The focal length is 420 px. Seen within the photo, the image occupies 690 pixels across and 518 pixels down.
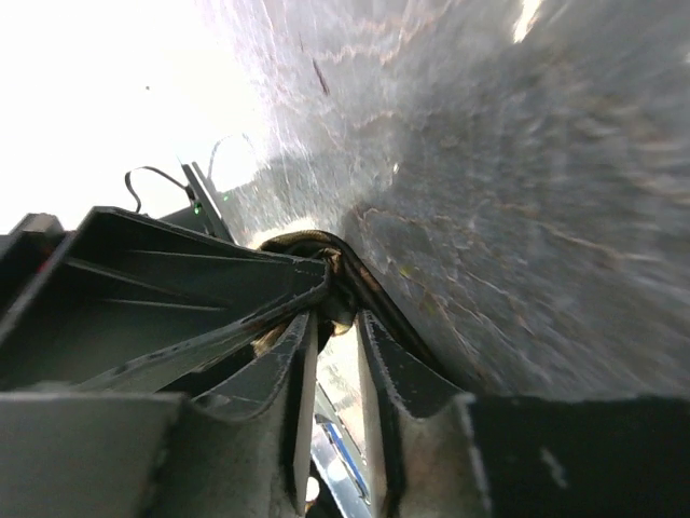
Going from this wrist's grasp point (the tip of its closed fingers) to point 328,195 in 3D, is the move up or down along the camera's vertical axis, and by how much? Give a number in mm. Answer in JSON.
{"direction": "up", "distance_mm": 43}

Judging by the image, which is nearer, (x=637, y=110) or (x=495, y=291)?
(x=637, y=110)

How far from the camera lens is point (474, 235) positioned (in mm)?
83

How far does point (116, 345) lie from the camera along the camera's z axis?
0.119 meters

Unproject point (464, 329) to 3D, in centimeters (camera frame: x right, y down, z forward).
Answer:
(3.0, 1.7, 10.3)

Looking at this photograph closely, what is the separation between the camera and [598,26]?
0.154 feet

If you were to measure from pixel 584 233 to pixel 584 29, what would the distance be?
27 mm

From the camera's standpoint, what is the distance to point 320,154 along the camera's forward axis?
5.38 inches

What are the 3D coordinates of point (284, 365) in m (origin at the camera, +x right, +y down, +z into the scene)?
(-0.013, 0.024, 0.095)

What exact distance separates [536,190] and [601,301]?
1.9 cm

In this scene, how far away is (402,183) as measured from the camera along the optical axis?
0.099 metres

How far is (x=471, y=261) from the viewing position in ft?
0.289

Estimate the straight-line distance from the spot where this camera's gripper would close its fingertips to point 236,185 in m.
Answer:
0.189

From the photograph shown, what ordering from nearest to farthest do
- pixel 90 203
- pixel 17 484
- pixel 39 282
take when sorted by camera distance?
pixel 17 484 < pixel 39 282 < pixel 90 203

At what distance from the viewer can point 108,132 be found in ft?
2.203

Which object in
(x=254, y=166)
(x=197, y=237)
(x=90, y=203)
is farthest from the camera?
(x=90, y=203)

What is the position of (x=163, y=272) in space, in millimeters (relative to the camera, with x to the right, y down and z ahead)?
(-59, 4, 138)

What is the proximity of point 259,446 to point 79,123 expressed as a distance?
73.9cm

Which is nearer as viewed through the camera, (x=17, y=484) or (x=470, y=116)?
(x=17, y=484)

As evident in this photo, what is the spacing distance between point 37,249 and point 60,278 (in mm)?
21

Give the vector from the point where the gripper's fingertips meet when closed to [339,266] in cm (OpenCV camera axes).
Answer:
(0.1, -1.9, 0.2)

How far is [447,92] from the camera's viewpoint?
0.238ft

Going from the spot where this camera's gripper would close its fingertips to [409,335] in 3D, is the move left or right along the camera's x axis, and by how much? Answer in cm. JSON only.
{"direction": "right", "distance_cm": 2.2}

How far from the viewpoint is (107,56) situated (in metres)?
0.603

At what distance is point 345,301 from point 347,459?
0.292 meters

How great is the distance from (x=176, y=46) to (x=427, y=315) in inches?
10.46

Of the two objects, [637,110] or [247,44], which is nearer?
[637,110]
